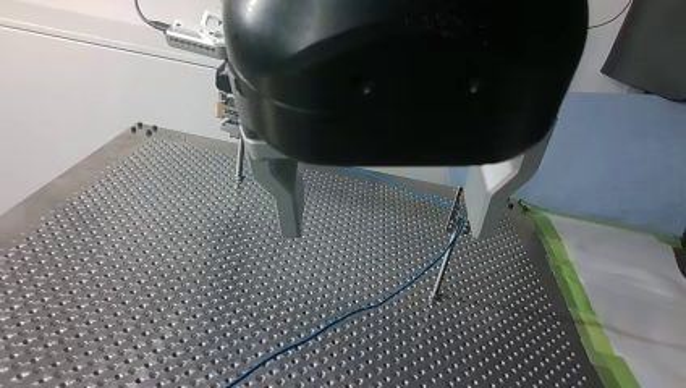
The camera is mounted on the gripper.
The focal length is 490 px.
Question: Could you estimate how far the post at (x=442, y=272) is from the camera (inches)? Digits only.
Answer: 26.0

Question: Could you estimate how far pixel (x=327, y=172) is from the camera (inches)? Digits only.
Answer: 38.6

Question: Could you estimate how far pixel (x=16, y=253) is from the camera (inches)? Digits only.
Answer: 23.3

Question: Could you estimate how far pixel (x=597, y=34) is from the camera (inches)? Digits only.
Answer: 58.3

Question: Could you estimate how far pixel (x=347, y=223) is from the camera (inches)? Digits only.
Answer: 31.9

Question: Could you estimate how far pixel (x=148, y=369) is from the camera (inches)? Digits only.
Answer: 18.9

